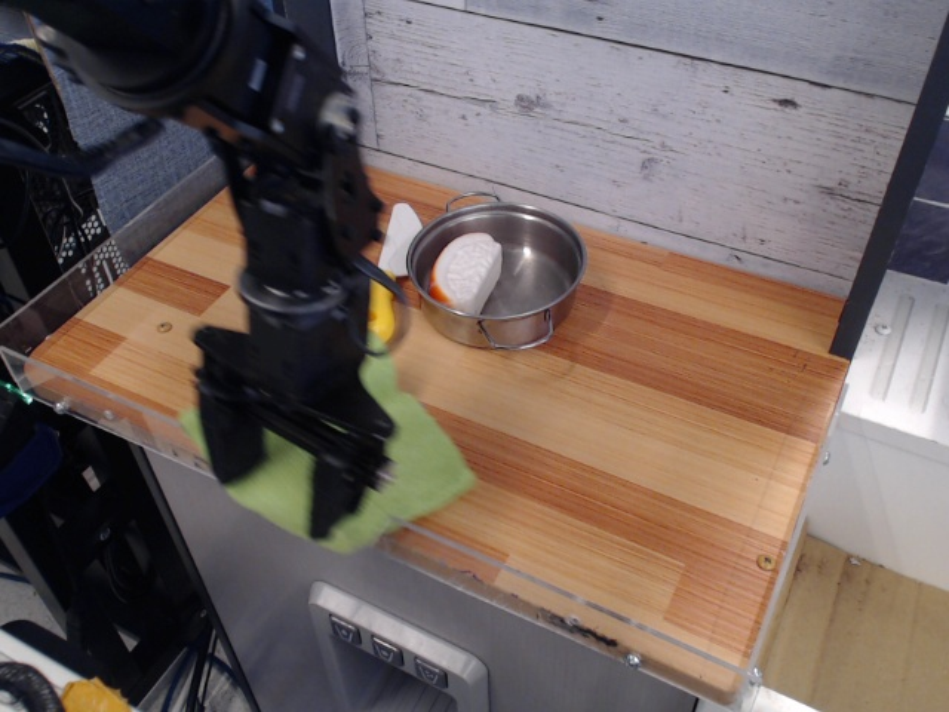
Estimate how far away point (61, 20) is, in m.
0.202
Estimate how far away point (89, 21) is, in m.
0.199
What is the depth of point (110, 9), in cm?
19.0
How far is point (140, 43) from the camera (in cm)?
20.7
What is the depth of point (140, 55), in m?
0.217
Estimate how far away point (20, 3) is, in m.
0.197
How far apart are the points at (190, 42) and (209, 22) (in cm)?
0.7
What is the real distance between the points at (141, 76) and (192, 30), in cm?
1.7
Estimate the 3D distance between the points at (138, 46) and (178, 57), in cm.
0.9
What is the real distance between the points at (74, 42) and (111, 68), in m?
0.011
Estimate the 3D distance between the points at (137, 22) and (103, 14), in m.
0.009
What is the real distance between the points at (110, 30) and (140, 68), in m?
0.016
